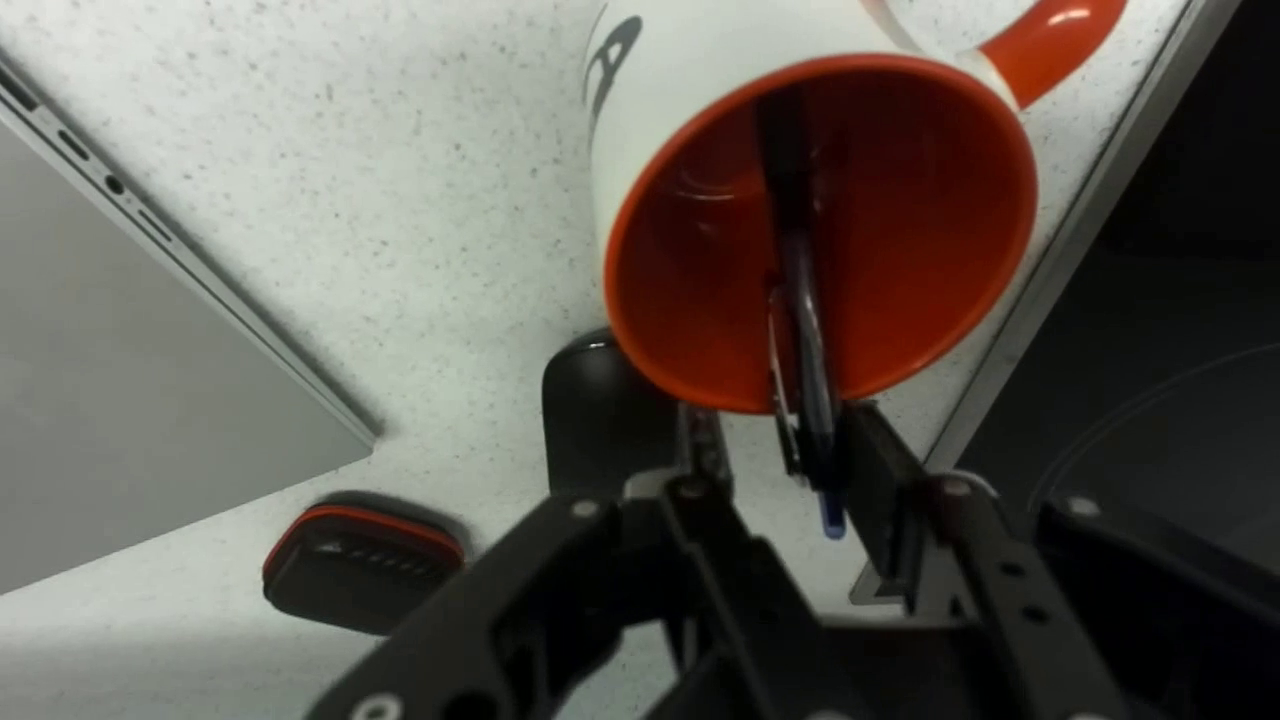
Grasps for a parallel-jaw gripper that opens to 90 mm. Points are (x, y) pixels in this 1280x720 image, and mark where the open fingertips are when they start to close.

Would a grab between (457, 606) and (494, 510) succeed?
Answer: No

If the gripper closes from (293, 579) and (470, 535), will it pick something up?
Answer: Yes

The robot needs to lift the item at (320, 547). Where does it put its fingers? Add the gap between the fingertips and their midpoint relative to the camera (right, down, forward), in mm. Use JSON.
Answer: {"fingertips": [[262, 535], [467, 556]], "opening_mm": 90, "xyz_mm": [-126, 85, 338]}

